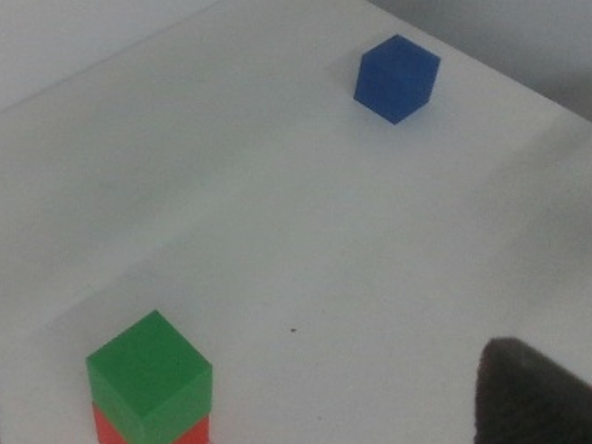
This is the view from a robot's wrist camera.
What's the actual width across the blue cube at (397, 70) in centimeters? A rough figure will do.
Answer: Somewhere near 7 cm.
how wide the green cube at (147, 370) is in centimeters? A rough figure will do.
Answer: Probably around 6 cm.
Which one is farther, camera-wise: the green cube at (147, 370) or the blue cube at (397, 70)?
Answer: The blue cube, it's more distant.
